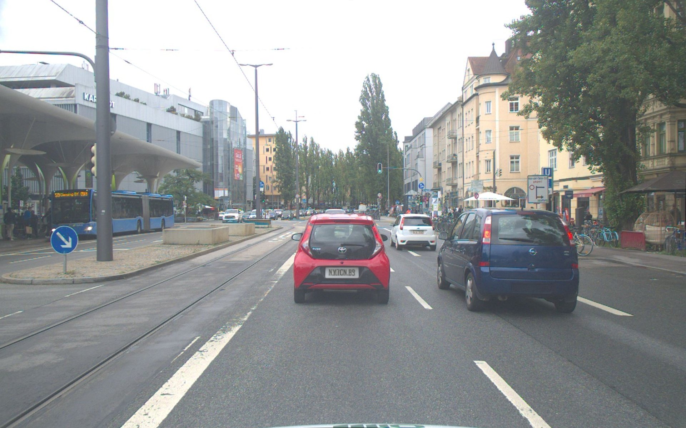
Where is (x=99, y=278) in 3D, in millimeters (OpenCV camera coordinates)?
(-5295, 1373, 12255)

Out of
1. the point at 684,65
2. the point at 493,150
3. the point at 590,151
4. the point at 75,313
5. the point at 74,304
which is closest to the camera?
the point at 75,313

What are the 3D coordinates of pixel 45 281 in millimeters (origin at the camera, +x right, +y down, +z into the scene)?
(-6190, 1387, 11788)

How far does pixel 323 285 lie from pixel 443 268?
145 inches

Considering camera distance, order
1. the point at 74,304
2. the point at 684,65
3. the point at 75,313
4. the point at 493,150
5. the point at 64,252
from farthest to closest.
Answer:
the point at 493,150 → the point at 684,65 → the point at 64,252 → the point at 74,304 → the point at 75,313

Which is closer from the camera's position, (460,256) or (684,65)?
(460,256)

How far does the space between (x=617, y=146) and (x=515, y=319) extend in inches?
796

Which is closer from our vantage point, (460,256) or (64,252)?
(460,256)

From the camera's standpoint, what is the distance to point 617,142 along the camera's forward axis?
84.7 feet

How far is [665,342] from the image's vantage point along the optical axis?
7.01 metres

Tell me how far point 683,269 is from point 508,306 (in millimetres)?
9490

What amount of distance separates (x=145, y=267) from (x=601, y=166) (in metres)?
22.9

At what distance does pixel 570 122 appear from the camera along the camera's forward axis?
1008 inches

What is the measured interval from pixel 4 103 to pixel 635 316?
2568 centimetres

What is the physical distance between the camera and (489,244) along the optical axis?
28.0 feet

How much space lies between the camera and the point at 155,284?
11982 mm

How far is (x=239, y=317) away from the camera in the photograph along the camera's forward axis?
823cm

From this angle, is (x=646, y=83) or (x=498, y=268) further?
(x=646, y=83)

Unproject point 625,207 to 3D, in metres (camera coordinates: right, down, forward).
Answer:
(12.55, -0.14, 26.11)

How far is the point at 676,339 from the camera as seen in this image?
7213 mm

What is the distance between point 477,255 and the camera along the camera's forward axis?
28.5 ft

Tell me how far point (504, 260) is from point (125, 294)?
22.5 ft

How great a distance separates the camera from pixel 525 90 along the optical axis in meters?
32.1
